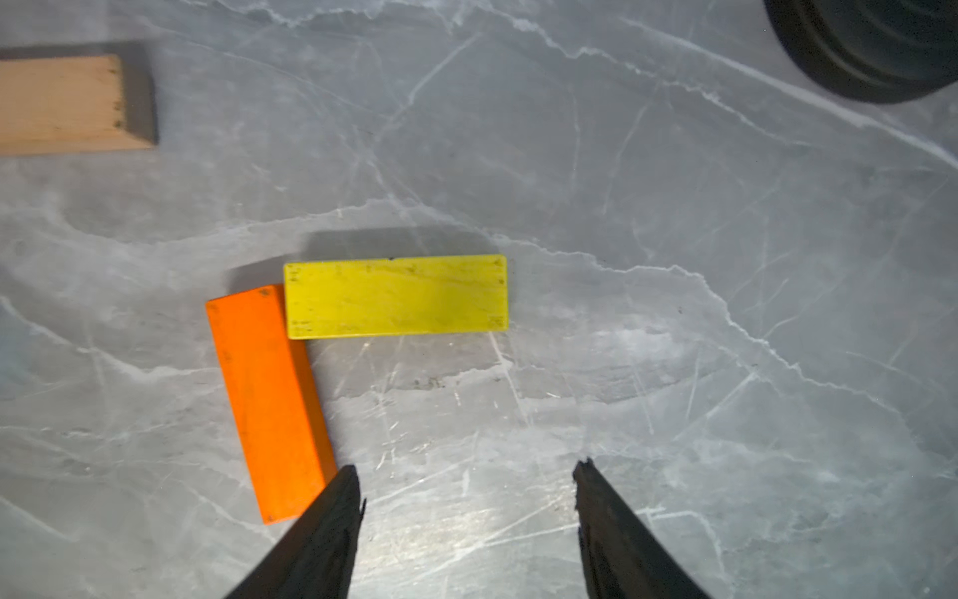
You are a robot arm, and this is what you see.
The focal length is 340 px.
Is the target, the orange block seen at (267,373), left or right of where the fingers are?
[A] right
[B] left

B

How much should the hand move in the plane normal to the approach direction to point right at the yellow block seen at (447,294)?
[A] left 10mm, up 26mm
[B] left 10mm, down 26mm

A

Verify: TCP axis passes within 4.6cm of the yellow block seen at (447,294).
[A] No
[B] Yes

B

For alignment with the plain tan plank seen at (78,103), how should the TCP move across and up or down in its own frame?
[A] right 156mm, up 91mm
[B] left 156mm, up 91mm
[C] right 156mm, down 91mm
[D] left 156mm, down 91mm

B

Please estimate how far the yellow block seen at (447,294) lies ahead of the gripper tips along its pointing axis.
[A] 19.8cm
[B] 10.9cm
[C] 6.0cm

C

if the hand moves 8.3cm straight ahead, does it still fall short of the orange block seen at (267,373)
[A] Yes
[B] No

B

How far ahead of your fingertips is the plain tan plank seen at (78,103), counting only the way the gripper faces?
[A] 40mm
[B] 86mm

B

